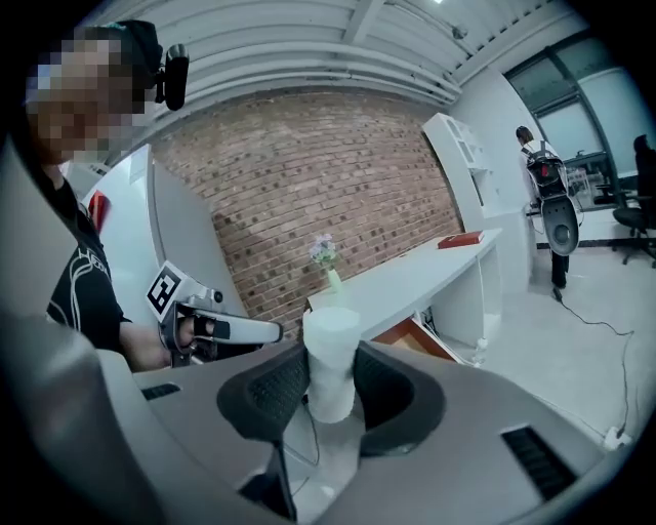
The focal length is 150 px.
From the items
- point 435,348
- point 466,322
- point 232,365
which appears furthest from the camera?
point 466,322

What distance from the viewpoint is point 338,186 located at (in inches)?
42.71

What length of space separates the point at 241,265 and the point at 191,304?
2.831 ft

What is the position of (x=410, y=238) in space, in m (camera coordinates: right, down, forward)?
(0.705, -0.224, 1.258)

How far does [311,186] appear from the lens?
40.57 inches

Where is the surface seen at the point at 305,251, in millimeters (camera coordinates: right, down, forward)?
(-163, -81, 1024)

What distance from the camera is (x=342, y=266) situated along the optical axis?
109.2cm

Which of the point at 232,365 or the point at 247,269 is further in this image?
the point at 247,269

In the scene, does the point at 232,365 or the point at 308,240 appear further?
the point at 308,240

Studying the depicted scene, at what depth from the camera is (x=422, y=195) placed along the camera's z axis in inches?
51.74

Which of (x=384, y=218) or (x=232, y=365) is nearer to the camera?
(x=232, y=365)

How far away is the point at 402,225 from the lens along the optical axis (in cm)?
123.5

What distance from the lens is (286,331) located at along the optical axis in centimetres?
98.4

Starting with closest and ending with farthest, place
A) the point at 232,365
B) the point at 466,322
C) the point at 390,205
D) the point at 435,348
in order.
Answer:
the point at 232,365
the point at 435,348
the point at 466,322
the point at 390,205

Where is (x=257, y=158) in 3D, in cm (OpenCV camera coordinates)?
(-52.3, -76.1, 92.6)

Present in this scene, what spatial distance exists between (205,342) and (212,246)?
0.757m

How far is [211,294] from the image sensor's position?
0.636 feet

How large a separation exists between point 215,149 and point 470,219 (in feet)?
8.063

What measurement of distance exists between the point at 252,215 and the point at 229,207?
0.177 m

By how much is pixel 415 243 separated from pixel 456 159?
3.496 feet

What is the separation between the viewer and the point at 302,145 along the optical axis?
1011 mm

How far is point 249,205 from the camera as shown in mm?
922

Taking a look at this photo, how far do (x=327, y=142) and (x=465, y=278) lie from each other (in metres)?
1.413
